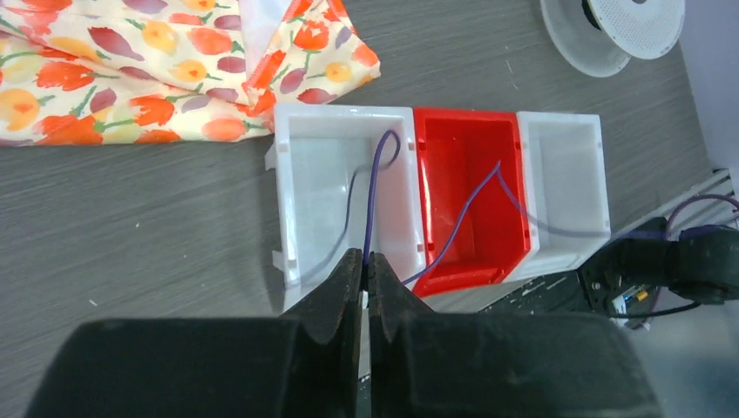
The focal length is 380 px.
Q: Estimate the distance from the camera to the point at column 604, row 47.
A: 55.0 cm
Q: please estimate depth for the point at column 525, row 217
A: 37.6 cm
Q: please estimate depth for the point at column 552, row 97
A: 50.6 cm
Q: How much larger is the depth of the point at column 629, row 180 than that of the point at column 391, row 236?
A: 19.2 cm
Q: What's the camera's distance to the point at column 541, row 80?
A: 50.0 cm
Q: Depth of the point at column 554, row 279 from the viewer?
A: 49.2 cm
